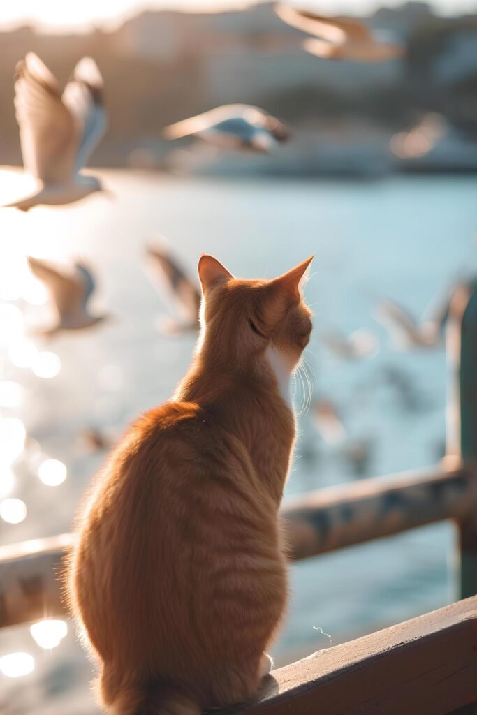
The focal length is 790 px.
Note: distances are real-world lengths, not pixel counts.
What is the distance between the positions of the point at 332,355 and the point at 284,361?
5.88 m

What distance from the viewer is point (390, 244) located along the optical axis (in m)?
18.0

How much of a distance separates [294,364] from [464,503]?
1.31 metres

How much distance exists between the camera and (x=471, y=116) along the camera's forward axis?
45.0ft

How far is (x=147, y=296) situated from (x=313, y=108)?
205 inches

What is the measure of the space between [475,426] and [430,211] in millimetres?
18562

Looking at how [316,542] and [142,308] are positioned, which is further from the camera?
[142,308]

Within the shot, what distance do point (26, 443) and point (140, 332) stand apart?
3523 millimetres

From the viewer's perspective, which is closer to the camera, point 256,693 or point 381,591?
point 256,693

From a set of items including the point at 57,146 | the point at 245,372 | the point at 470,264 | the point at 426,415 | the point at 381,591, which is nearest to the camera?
the point at 245,372

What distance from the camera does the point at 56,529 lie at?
16.9 feet

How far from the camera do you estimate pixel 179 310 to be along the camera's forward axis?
354 cm

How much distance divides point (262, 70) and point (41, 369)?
18.6 feet

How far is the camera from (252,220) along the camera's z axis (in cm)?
1728

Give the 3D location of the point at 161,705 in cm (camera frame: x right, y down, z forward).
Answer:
(-9, 39, 88)

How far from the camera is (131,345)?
9.80 meters

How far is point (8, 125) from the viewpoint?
5.02m

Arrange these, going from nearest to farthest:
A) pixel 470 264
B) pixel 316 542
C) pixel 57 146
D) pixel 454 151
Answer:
pixel 57 146, pixel 316 542, pixel 470 264, pixel 454 151

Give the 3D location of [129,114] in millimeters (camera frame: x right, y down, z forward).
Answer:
(-1599, -3572, 11562)

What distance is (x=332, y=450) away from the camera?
6504 millimetres

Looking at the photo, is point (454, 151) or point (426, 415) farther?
point (454, 151)

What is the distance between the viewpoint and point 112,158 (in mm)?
12648

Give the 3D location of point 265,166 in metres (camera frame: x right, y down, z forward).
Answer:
(0.59, -4.12, 16.98)
